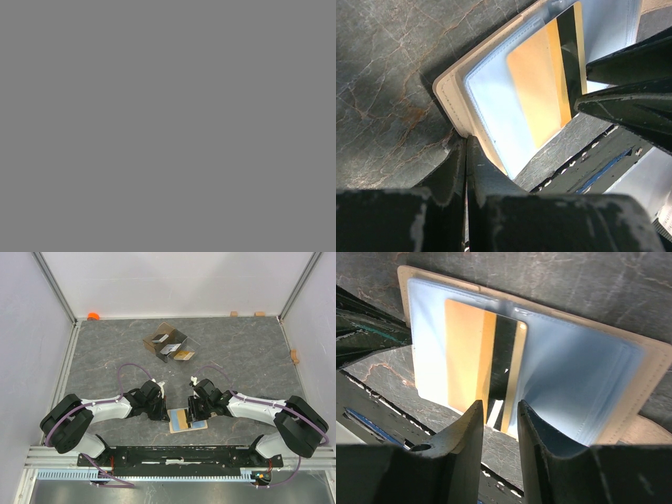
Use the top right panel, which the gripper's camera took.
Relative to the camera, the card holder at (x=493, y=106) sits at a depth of five inches.
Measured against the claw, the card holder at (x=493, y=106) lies right.
